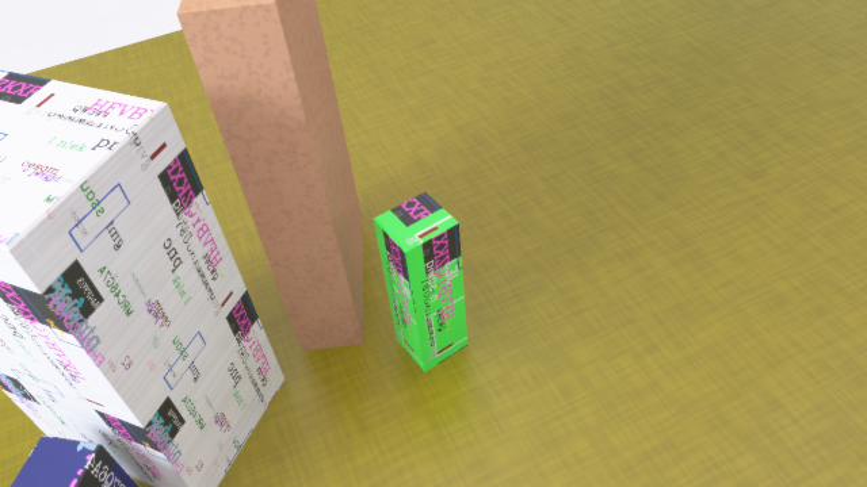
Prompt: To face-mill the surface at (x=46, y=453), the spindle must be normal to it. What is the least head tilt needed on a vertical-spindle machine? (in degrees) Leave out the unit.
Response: 0

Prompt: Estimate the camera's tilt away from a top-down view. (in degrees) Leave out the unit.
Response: 44

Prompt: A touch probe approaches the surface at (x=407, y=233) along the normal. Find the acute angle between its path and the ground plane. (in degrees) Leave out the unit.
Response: 90

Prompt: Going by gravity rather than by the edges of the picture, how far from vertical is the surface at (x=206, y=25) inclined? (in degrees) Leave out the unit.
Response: 0

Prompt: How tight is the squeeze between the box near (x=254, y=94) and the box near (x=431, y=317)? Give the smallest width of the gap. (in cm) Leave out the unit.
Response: 1.6

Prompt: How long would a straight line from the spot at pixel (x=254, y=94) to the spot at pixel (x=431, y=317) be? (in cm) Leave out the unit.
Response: 11.8

